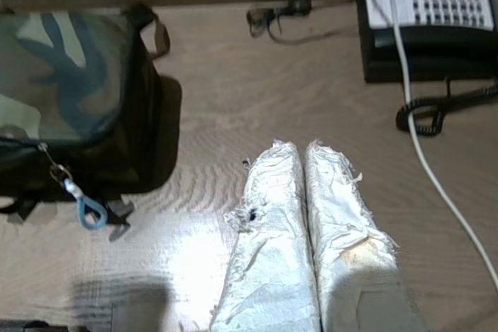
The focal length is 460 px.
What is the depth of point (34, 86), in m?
0.561
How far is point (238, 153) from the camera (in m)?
0.716
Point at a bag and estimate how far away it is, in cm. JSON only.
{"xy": [18, 101], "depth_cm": 55.4}
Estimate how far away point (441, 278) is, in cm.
65.0
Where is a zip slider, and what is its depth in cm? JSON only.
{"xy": [87, 206], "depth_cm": 60.5}
